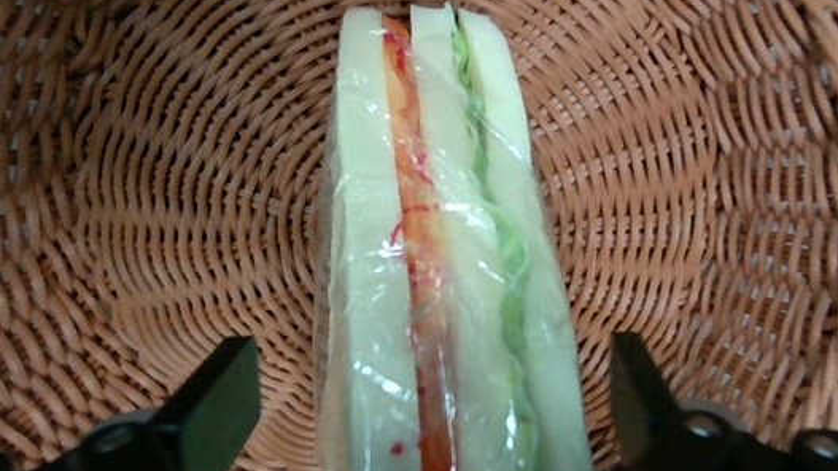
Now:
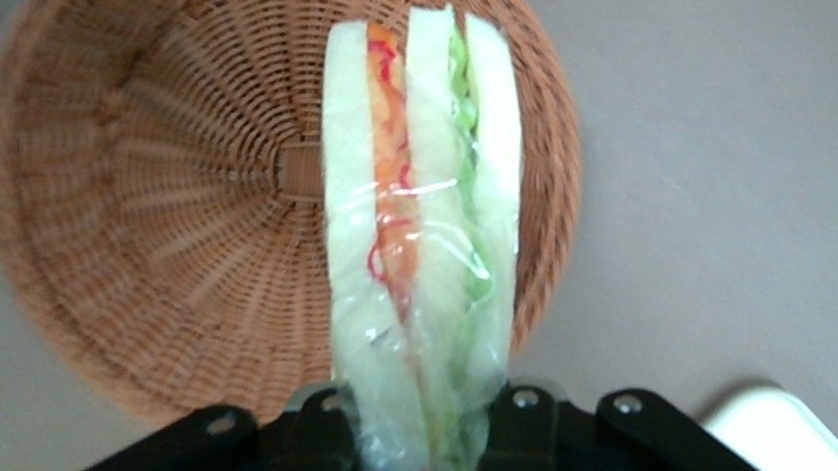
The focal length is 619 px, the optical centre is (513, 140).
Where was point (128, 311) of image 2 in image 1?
[61, 388]
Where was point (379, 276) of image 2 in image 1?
moved
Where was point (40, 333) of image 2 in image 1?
out of view
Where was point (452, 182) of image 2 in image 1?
moved
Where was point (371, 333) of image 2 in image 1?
moved
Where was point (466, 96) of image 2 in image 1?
moved
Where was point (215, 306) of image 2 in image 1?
hidden
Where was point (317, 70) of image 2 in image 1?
hidden
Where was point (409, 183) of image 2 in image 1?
moved
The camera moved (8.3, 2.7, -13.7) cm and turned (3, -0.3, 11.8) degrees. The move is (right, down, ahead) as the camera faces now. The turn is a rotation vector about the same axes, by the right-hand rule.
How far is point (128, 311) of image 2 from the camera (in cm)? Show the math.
In image 1: (61, 388)
Lens distortion: small
With the camera's turn undone = (61, 388) rotated by (-3, 0.3, -11.8) degrees = (119, 515)
Disparity in y = 515 - 311 = 204 px
Pixels from centre = 515 - 140 = 375 px
Depth = (focal length × move down - pixels from centre × move ahead) / disparity = (619 × 2.7 - 375 × (-13.7)) / 204 = (1671.3 - (-5137.5)) / 204 = 6808.8 / 204 = 33.4 cm
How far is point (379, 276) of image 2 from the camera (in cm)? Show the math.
In image 1: it moved, so can't triangulate
Depth by eye ≈ 12.4 cm
